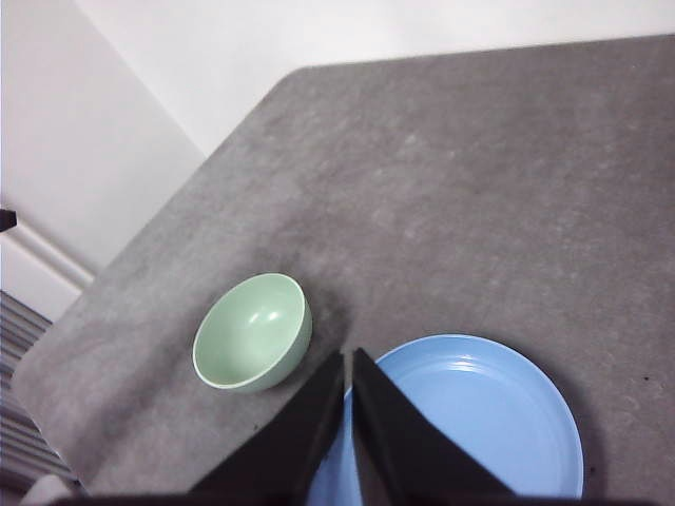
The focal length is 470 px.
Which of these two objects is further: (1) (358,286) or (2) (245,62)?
(2) (245,62)

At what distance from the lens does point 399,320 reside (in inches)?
19.12

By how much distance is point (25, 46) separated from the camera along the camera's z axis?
115.2 cm

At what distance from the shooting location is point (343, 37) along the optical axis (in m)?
0.889

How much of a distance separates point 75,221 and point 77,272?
153mm

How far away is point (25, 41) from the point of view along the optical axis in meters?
1.149

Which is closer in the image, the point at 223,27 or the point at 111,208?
the point at 223,27

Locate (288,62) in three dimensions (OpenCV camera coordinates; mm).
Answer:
(-123, -404, 1020)

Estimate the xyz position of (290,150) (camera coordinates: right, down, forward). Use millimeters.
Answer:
(-94, -172, 806)

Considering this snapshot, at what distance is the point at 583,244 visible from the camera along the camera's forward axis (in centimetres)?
45.1

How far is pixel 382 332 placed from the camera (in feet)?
1.592

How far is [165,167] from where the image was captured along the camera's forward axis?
148.5cm

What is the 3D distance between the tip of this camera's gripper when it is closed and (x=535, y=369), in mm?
292

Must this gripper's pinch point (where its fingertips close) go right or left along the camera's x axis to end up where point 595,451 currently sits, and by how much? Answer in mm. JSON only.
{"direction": "right", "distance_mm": 178}

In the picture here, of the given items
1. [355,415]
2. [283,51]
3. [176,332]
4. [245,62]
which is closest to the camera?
[355,415]

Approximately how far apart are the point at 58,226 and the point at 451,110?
1.165 metres

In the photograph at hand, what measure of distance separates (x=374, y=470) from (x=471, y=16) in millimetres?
766

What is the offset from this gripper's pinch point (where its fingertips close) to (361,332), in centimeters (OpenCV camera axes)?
(1.5, 5.5, 37.3)

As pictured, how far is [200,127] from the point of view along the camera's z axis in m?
1.419

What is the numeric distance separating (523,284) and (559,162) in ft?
0.540

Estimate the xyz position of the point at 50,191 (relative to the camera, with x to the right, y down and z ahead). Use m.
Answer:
(-0.800, -0.163, 1.293)

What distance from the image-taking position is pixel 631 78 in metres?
0.564

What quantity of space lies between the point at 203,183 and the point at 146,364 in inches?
14.39

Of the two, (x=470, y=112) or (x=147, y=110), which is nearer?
(x=470, y=112)

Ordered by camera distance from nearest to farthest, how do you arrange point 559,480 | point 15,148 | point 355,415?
point 355,415 < point 559,480 < point 15,148

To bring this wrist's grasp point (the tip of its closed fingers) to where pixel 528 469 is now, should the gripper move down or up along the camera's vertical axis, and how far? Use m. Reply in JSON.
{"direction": "down", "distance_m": 0.131}

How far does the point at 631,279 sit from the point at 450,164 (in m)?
0.261
